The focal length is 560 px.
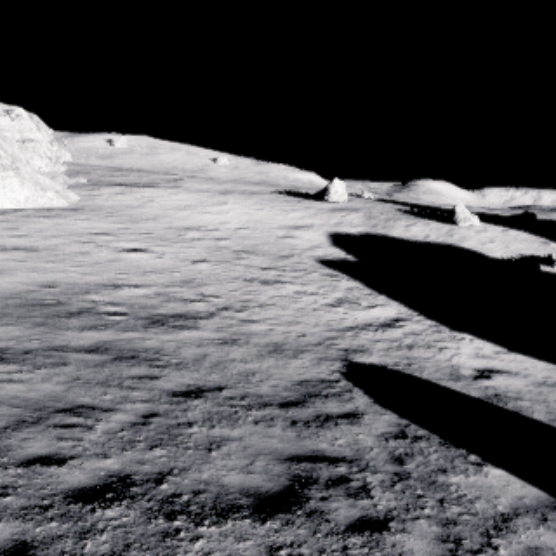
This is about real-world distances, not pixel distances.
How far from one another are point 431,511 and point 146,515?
374cm

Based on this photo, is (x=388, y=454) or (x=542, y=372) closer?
(x=388, y=454)

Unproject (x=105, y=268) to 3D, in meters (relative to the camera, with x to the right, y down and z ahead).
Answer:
(-6.54, -0.43, 21.02)

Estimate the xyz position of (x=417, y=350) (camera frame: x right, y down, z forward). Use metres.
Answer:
(4.31, 2.15, 17.52)

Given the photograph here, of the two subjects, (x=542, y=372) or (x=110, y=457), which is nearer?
(x=110, y=457)

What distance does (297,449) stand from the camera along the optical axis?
30.0 feet

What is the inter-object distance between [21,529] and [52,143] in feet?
138

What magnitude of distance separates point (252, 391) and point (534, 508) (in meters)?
5.44

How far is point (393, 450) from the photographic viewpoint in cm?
971

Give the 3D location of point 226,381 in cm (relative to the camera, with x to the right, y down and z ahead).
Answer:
(-109, 214, 1207)

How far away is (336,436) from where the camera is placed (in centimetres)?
993

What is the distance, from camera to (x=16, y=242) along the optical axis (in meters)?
23.1

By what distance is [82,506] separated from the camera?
6.43 meters

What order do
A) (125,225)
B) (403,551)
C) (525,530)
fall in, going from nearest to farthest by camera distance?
(403,551), (525,530), (125,225)

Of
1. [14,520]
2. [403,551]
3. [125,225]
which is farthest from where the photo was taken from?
[125,225]

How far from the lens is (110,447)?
26.5 feet

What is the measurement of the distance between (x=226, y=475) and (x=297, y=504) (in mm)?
1098

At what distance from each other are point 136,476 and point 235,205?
2965 centimetres

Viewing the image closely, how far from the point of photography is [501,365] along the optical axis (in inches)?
678

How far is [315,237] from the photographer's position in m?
32.2

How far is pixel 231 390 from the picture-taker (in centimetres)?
1157

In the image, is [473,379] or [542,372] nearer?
[473,379]

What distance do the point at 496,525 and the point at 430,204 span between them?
4259 centimetres
